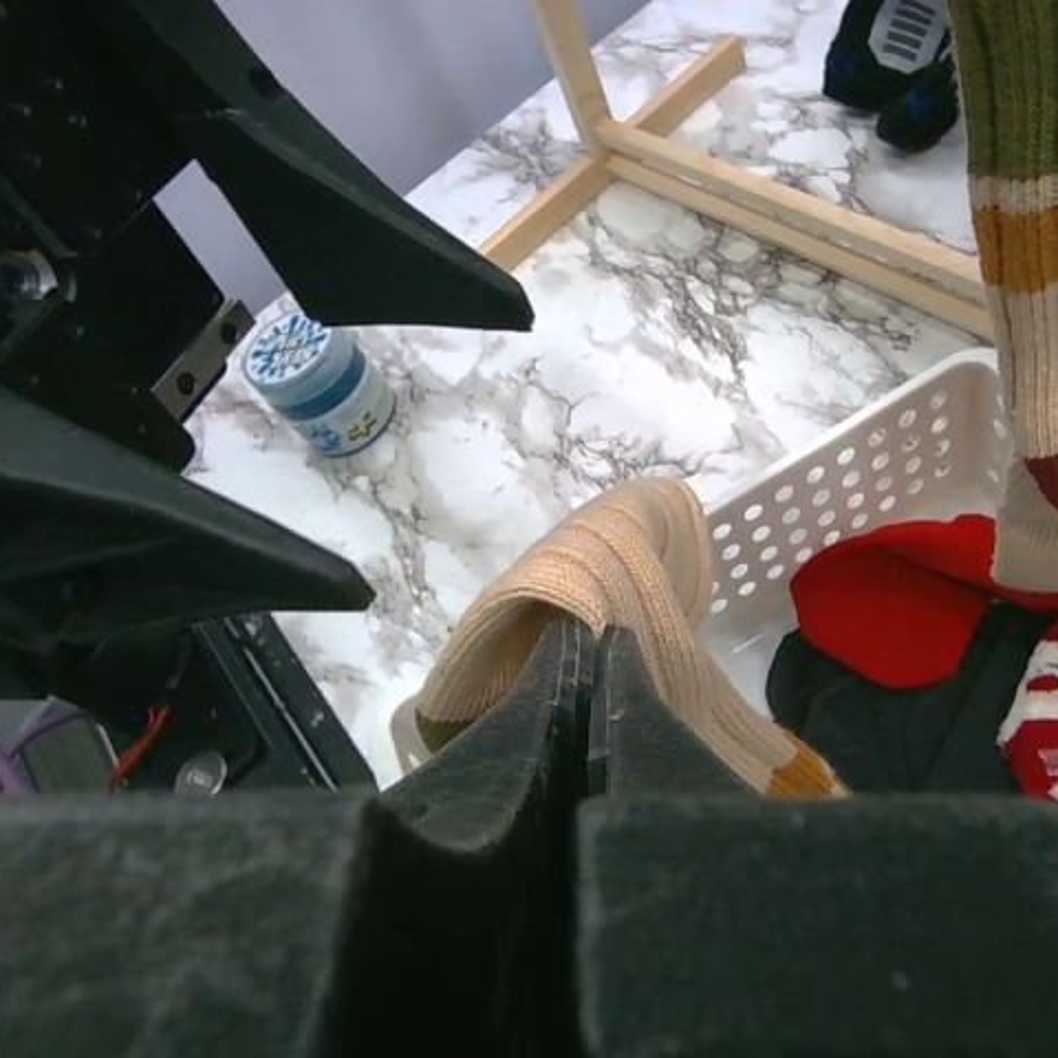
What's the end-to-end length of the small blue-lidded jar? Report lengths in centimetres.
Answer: Roughly 9.1 cm.
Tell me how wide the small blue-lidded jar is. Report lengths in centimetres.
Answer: Maybe 6.0 cm.
